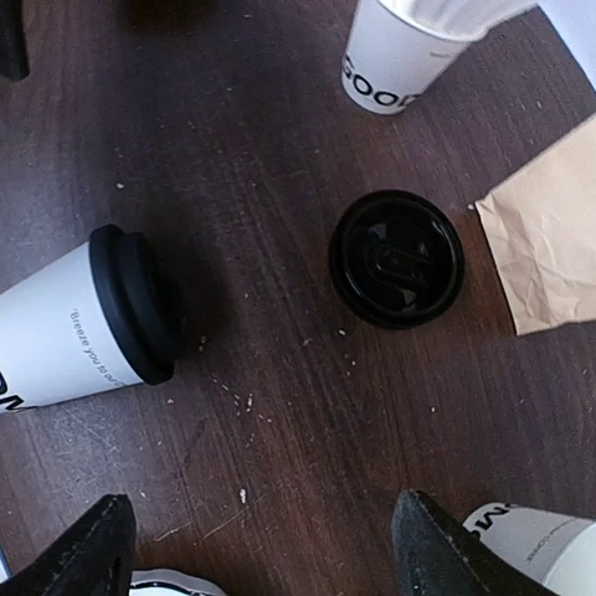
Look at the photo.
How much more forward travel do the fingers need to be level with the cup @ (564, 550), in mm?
25 mm or so.
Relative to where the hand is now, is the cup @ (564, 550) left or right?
Should be right.
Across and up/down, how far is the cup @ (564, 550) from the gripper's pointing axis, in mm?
You'd move 163 mm right and 101 mm down.
